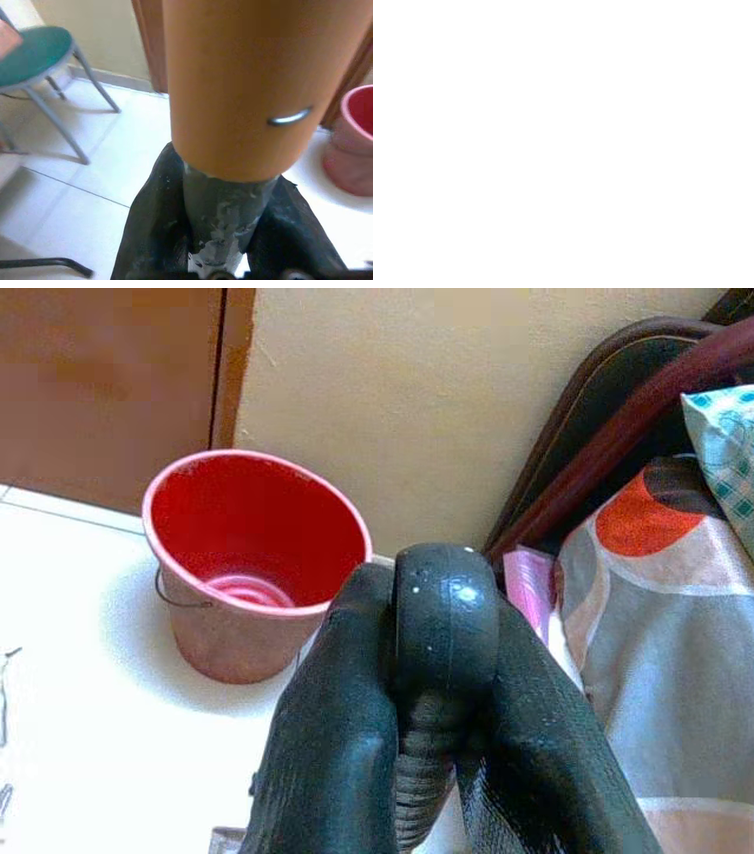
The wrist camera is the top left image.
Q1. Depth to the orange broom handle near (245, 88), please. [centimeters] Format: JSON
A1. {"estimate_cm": 4.7}

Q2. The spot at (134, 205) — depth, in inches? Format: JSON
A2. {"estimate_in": 2.6}

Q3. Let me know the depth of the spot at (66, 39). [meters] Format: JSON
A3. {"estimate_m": 0.841}

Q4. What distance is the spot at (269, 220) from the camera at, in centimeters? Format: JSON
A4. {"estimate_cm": 6.1}

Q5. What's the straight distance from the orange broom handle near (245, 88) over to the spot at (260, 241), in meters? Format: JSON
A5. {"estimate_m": 0.042}

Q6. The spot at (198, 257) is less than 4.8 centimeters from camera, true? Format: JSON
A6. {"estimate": false}

